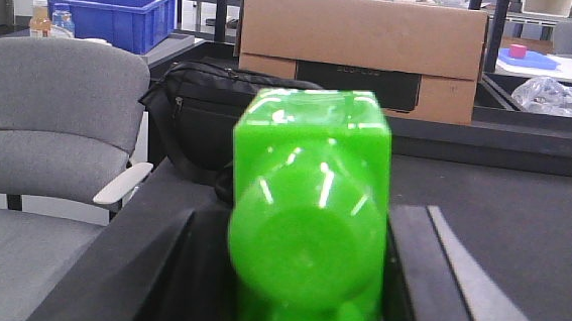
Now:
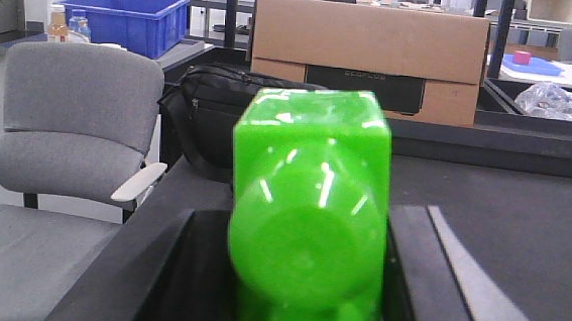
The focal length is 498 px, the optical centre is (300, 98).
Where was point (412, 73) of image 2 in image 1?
[406, 68]
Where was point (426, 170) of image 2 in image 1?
[421, 169]
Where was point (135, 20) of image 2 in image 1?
[121, 14]
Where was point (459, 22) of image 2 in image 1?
[456, 16]
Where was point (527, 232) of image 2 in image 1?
[527, 236]
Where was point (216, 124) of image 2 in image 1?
[201, 124]
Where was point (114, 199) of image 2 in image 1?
[98, 200]
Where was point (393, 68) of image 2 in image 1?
[388, 63]
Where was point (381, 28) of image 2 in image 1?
[375, 22]
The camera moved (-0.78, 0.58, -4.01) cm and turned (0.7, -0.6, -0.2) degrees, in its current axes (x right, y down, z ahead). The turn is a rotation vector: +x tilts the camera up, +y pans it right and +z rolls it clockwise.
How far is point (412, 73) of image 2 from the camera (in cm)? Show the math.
In image 1: (406, 68)
Lens distortion: small
Without the rotation = (406, 68) rotated by (-0.7, 0.6, 0.2) degrees = (411, 74)
Parallax in x = 411 − 412 = -1 px, too small to triangulate
Depth ≈ 96.8 cm
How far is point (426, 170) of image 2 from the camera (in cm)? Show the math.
In image 1: (421, 169)
Lens distortion: small
Without the rotation = (421, 169) rotated by (-0.7, 0.6, 0.2) degrees = (427, 176)
Parallax in y = 176 − 170 = 6 px, too small to triangulate
Depth ≈ 94.0 cm
